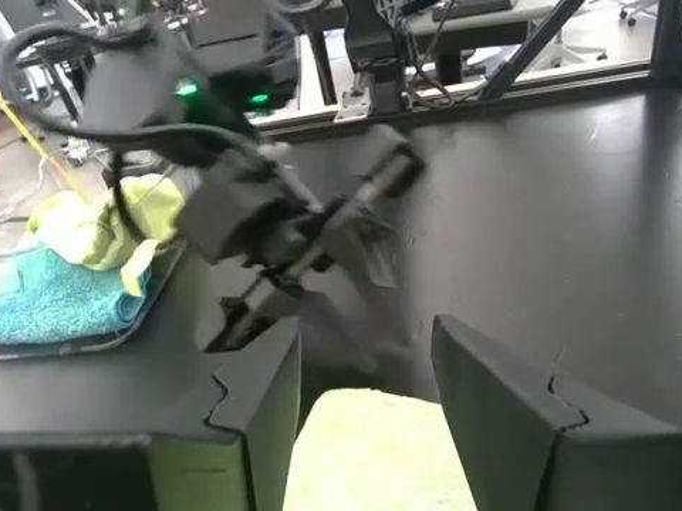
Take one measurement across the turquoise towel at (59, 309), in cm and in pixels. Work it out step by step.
Physical span ≈ 7.5 cm
Opposite edges: (59, 256), (59, 341)
Span in pixels = 341 - 256 = 85 px
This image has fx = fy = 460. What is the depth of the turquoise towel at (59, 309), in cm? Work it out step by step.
Depth = focal length × physical span / span in pixels = 460 × 7.5 / 85 = 40.6 cm
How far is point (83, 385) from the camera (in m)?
0.353
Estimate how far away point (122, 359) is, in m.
0.370
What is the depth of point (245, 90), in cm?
29.8
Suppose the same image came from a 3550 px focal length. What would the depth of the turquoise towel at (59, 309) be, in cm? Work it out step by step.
Depth = focal length × physical span / span in pixels = 3550 × 7.5 / 85 = 313.2 cm
